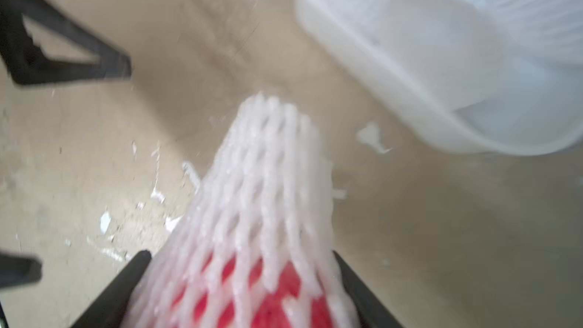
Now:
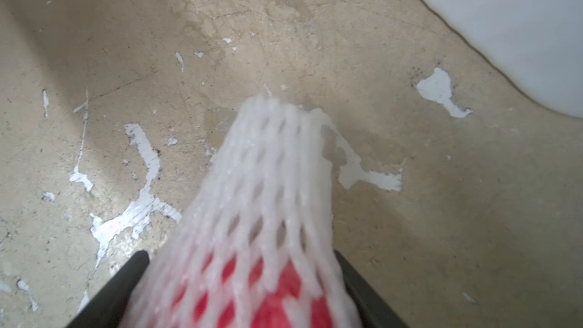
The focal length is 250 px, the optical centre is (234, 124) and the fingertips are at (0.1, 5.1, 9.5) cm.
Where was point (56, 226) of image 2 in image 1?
[145, 223]
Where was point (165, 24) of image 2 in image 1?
[202, 99]
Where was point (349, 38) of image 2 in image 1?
[314, 104]
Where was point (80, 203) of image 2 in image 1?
[157, 209]
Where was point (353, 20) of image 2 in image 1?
[317, 93]
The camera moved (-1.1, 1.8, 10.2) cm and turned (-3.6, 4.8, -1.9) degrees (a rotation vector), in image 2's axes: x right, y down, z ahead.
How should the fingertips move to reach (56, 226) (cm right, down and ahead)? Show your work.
Same point in image 1: (145, 223)
Lens distortion: small
With the camera's turn undone = (145, 223) rotated by (3.6, -4.8, 1.9) degrees = (120, 205)
Disparity in x = 120 - 56 = 64 px
Pixels from centre = 120 - 234 = -114 px
Depth = (focal length · move right - pixels from centre · move ahead) / disparity = (250 · (-1.1) - (-114) · 10.2) / 64 = (-275 - (-1162.8)) / 64 = 887.8 / 64 = 13.9 cm
Right of the camera ≈ -10.0 cm
Down from the camera ≈ 5.3 cm
Offset = (right, down, depth) - fingertips = (-10.0, 5.3, 13.9) - (0.1, 5.1, 9.5) = (-10.1, 0.2, 4.4) cm
Would the fingertips close on that exact spot? no
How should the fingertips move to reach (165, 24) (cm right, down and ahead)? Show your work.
Same point in image 1: (202, 99)
Lens distortion: small, but non-square pixels can throw off triangulation
Estimated depth ≈ 16.5 cm
Right of the camera ≈ -4.6 cm
Down from the camera ≈ -6.1 cm
Offset = (right, down, depth) - fingertips = (-4.6, -6.1, 16.5) - (0.1, 5.1, 9.5) = (-4.7, -11.2, 7.0) cm
Would the fingertips close on that exact spot? no
